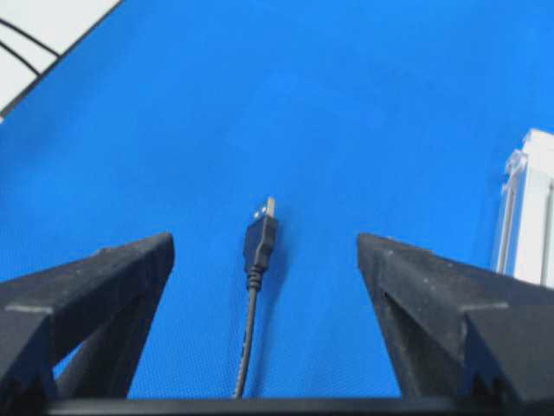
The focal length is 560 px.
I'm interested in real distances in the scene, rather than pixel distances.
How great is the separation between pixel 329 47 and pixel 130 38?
124 millimetres

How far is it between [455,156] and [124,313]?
9.55 inches

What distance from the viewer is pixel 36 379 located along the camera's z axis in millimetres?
81

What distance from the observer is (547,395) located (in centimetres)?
7.7

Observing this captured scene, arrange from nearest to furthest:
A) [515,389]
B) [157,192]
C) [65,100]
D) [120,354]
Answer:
[515,389] → [120,354] → [157,192] → [65,100]

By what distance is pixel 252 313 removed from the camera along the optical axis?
23.9cm

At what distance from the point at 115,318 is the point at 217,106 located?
21.0 centimetres

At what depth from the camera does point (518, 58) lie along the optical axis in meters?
0.38

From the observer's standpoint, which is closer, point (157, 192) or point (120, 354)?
point (120, 354)

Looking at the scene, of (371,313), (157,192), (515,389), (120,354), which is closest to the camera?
(515,389)

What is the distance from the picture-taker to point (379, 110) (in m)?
0.33

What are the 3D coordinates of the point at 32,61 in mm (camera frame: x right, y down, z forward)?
(-141, -90, 329)

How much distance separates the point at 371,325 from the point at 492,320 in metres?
0.17

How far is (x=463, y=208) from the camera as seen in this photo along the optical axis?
29.8 centimetres

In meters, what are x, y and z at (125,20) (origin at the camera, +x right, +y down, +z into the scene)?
(-0.092, -0.122, 0.350)

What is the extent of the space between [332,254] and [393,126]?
0.324ft

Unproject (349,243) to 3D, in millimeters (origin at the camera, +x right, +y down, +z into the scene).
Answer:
(37, 13, 275)

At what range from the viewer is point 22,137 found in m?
0.29

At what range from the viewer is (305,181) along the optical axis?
0.29m

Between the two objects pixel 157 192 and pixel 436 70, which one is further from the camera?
pixel 436 70

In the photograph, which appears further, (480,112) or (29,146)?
(480,112)

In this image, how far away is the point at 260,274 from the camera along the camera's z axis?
247 mm

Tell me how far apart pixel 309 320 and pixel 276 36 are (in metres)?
0.20
